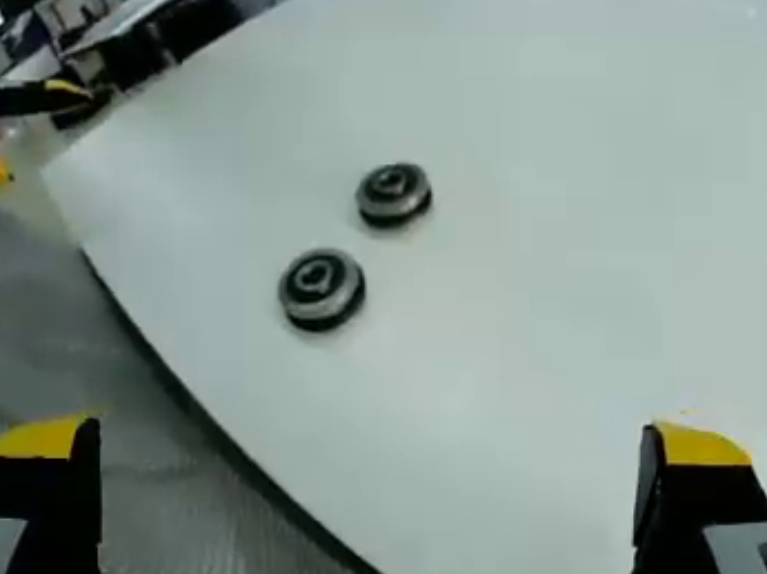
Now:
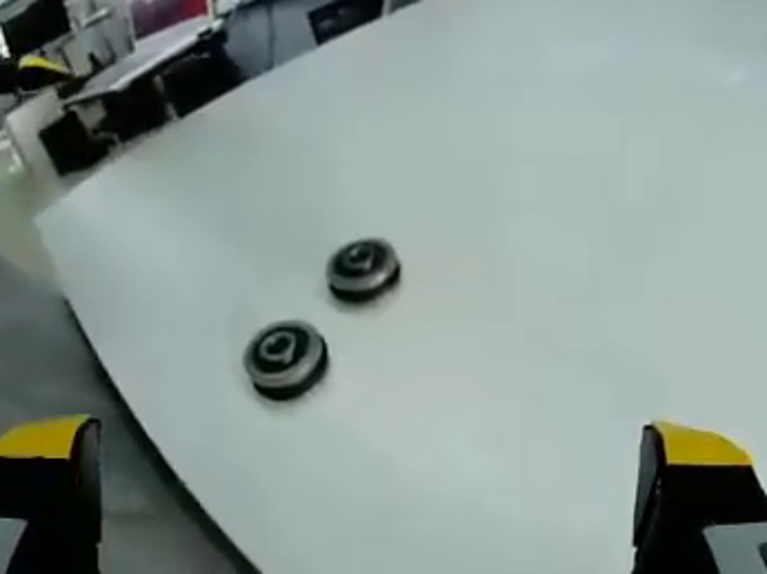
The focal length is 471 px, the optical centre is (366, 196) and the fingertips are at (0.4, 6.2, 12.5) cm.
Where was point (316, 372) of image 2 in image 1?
[353, 303]
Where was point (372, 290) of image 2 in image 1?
[404, 215]
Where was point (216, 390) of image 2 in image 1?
[250, 324]
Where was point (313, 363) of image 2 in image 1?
[349, 293]
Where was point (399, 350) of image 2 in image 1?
[434, 279]
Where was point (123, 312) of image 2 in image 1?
[142, 260]
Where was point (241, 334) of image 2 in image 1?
[273, 267]
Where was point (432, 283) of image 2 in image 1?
[461, 211]
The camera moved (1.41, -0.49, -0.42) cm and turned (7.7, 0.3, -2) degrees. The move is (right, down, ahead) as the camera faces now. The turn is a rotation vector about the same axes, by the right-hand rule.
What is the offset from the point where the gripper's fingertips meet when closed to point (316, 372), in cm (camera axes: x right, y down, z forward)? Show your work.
Same point in image 1: (353, 303)
Lens distortion: too large to triangulate
Depth ≈ 21.6 cm
Right of the camera ≈ -2.4 cm
Down from the camera ≈ 8.5 cm
Offset = (right, down, depth) − fingertips = (-2.4, 8.5, 21.6) − (0.4, 6.2, 12.5) = (-2.8, 2.3, 9.1) cm
Would closing now pinch that exact spot? no
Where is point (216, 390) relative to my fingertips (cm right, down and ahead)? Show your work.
Same point in image 1: (250, 324)
Lens distortion: too large to triangulate
Depth ≈ 23.2 cm
Right of the camera ≈ -8.1 cm
Down from the camera ≈ 10.6 cm
Offset = (right, down, depth) − fingertips = (-8.1, 10.6, 23.2) − (0.4, 6.2, 12.5) = (-8.5, 4.4, 10.7) cm
Would closing now pinch that exact spot? no
